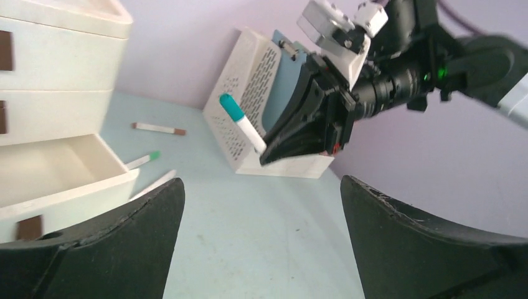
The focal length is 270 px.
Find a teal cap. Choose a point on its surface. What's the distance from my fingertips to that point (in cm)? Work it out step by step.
Where the fingertips would meet: at (262, 182), depth ≈ 14.9 cm
Teal cap: at (228, 103), depth ≈ 25.3 cm
Forward = object depth − fingertip depth = 25.3 − 14.9 = 10.4 cm
Right of the fingertips ≈ -3.4 cm
Down from the fingertips ≈ -6.3 cm
Total distance = √(forward² + right² + down²) = √(10.4² + (-3.4)² + (-6.3)²) = 12.6 cm
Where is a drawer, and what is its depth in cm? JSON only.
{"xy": [48, 115], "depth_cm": 32.3}
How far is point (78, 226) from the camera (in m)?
0.081
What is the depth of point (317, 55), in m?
0.277
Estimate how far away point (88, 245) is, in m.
0.069
